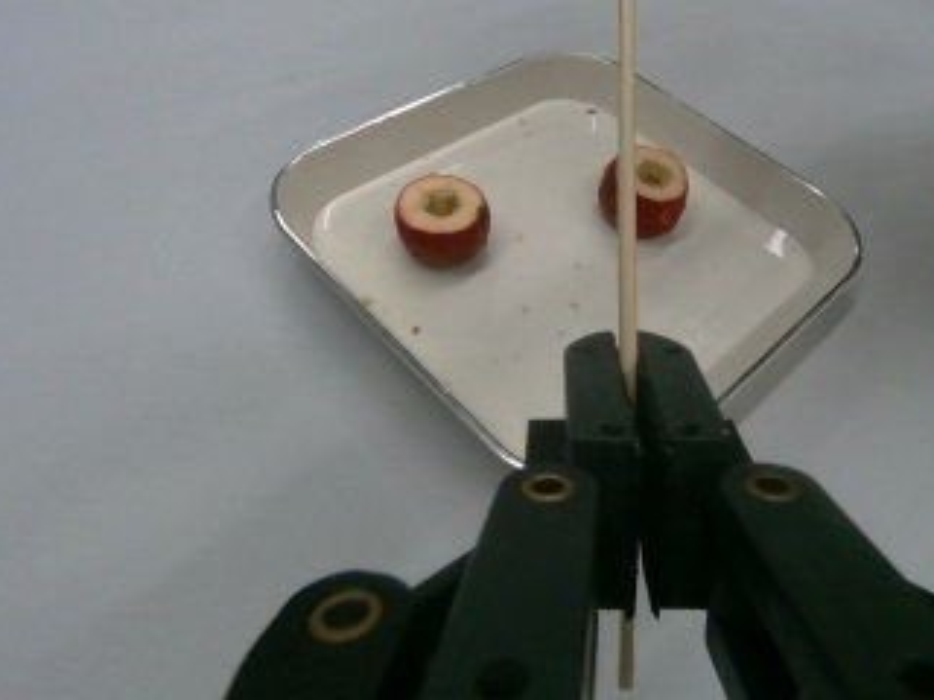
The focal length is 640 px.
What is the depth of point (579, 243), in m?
0.216
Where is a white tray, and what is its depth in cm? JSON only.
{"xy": [751, 263], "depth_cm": 22.0}
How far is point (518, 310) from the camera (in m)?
0.195
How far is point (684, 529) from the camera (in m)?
0.076
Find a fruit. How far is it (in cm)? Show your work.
Pixel: (439, 205)
Edge pixels: (395, 221), (488, 221)
Size in pixels = 488 − 395 = 93 px
True size ≈ 2.8 cm
Distance from the camera = focal length × true size ÷ size in pixels = 640 × 2.8 ÷ 93 = 19.3 cm
